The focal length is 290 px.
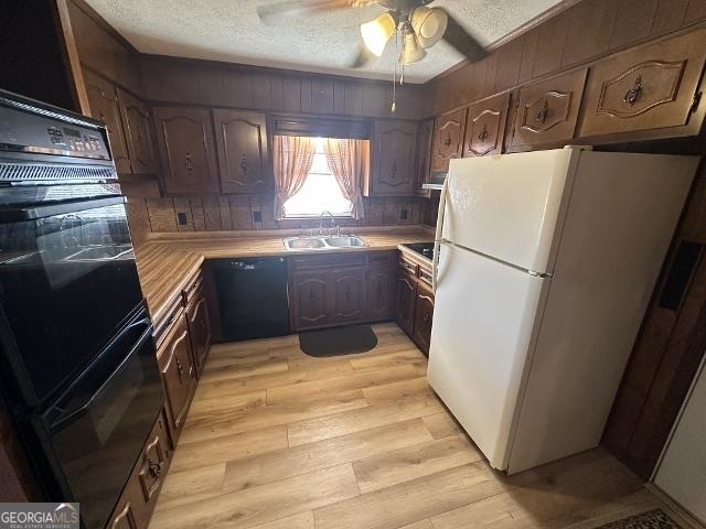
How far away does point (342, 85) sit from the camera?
2.59 m

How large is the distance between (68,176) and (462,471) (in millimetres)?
2100

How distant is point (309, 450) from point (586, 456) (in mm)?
1601

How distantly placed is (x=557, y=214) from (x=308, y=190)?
2416 millimetres

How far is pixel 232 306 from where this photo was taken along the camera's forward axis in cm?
258

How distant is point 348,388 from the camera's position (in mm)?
2152

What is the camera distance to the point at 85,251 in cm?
86

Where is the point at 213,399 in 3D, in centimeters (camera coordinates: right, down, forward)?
(-99, 96, 203)

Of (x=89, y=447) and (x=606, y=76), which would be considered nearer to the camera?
(x=89, y=447)

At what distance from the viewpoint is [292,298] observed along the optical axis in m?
2.71

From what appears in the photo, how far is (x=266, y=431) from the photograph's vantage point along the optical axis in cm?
179

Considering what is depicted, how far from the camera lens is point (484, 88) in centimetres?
204

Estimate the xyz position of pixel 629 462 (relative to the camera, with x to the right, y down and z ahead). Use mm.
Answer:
(1523, 1091, 1572)

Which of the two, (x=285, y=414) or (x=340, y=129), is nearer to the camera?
(x=285, y=414)

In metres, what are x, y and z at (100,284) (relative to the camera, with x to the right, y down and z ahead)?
(-0.82, 0.07, 0.93)

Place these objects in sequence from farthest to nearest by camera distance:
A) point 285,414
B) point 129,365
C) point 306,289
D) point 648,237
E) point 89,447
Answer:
point 306,289 → point 285,414 → point 648,237 → point 129,365 → point 89,447

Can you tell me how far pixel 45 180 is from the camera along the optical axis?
0.71 m

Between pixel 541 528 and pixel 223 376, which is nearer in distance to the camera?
pixel 541 528

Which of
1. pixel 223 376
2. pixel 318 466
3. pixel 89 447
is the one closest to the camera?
pixel 89 447

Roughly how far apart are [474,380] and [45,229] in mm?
1855

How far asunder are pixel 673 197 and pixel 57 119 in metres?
2.26

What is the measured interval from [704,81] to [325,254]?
2.27m

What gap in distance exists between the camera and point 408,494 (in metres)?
1.44
